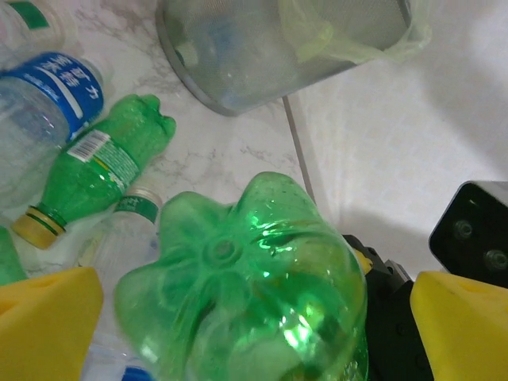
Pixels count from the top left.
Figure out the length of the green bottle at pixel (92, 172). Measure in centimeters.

15.4

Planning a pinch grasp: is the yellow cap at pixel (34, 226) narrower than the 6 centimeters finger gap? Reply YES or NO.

YES

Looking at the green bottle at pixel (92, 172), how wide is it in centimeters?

5.6

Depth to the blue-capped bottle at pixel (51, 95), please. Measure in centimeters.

22.3

